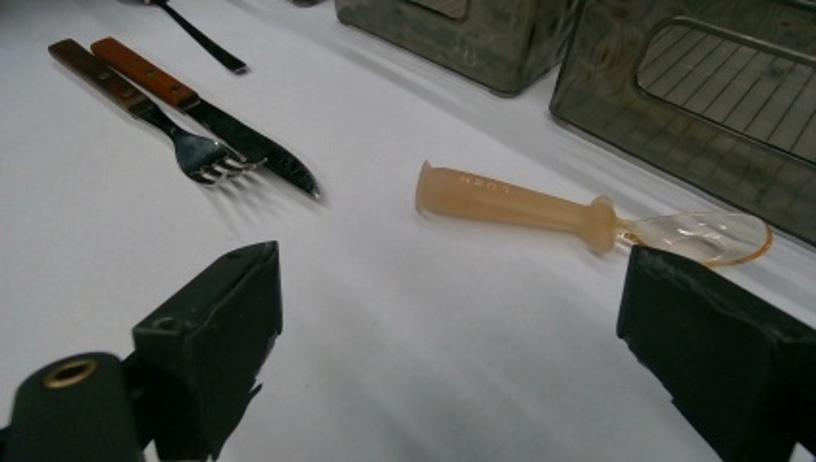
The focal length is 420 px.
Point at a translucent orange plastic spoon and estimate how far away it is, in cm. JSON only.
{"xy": [720, 237], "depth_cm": 16.6}
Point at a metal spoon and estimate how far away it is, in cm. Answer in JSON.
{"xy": [228, 60], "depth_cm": 25.7}
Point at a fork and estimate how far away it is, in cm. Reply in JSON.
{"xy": [210, 164], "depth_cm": 19.4}
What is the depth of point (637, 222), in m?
0.170
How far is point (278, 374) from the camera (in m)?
0.134
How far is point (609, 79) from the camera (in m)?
0.182
